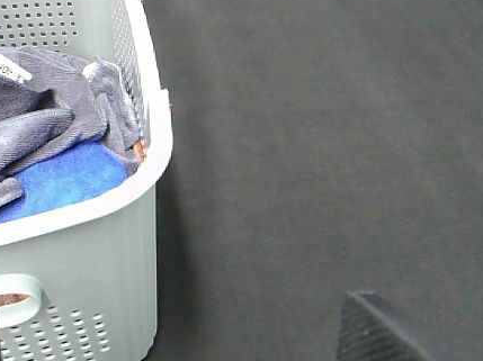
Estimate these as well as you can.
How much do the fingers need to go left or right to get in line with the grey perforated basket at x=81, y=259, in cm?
3.4 centimeters to the left

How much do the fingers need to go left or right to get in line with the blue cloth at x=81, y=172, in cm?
5.6 centimeters to the left

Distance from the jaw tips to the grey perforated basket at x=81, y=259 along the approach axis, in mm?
~118 millimeters

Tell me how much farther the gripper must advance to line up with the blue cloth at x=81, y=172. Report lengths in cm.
~28.7 centimeters

